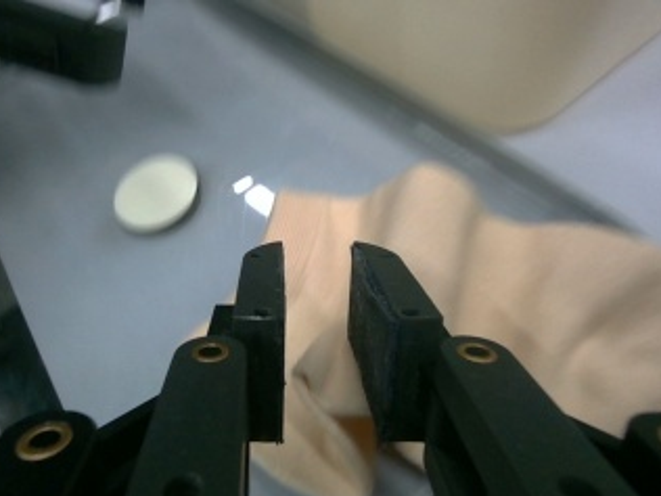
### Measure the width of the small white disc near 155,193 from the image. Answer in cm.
I'd estimate 3.6 cm.

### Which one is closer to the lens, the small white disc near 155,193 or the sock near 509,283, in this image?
Pretty sure it's the sock.

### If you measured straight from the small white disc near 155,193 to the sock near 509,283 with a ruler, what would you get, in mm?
Just about 129 mm.

